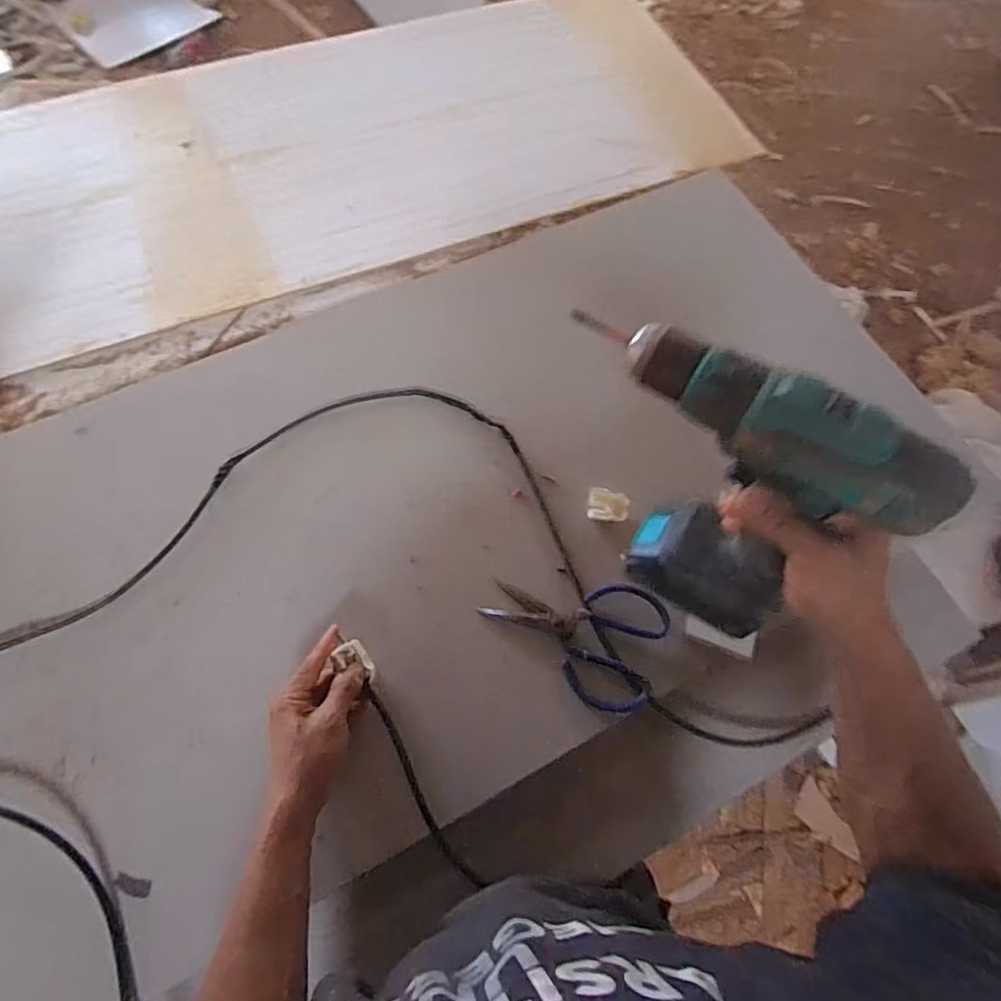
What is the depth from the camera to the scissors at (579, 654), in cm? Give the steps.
Edges: (498, 581), (644, 706)
Real span parallel to the image plane ≈ 20.1 cm
Span in the image = √((644 - 498)² + (706 - 581)²) = 192 px
Focal length ≈ 580 px
Distance = focal length · real span / span in the image = 580 · 20.1 / 192 = 60.7 cm
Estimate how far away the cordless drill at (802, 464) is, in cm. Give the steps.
Edges: (572, 314), (968, 503)
Real span parallel to the image plane ≈ 29.6 cm
Span in the image = √((968 - 572)² + (503 - 314)²) = 439 px
Distance = focal length · real span / span in the image = 580 · 29.6 / 439 = 39.1 cm
